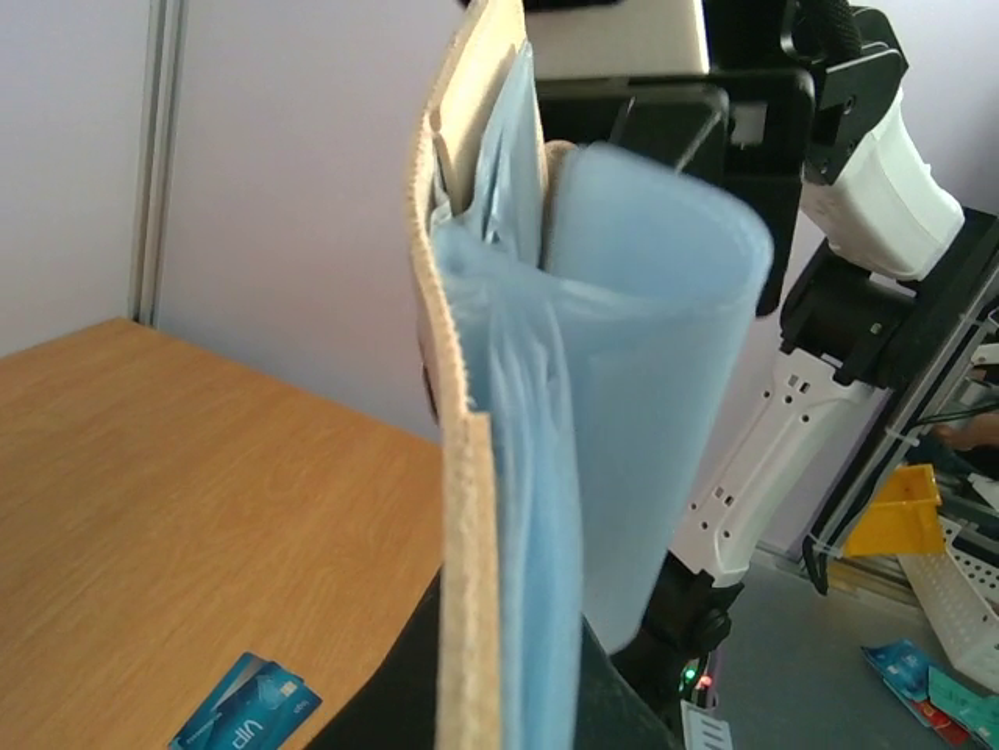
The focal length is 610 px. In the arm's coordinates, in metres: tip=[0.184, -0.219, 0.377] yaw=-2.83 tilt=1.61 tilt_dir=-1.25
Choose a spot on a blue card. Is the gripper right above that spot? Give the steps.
Blue card: pixel (258, 703)
Going straight down, the gripper lands: below the image
Offset right in the image ≈ -0.079 m
Offset up in the image ≈ 0.232 m
Image right, in the arm's axes = (cos(yaw), sin(yaw)) = (cos(-2.83), sin(-2.83)) = (-0.952, -0.307)
Image up, in the arm's axes = (-sin(yaw), cos(yaw)) = (0.307, -0.952)
Move = offset right × image right + offset up × image up = -0.079 × (-0.952, -0.307) + 0.232 × (0.307, -0.952) = (0.146, -0.197) m
Target = tip + move = (0.184, -0.219) + (0.146, -0.197) = (0.330, -0.416) m
Length of the move = √(0.146² + (-0.197)²) = 0.245 m
Lined up (within 0.02 m)? 0.245 ≥ 0.02, so no
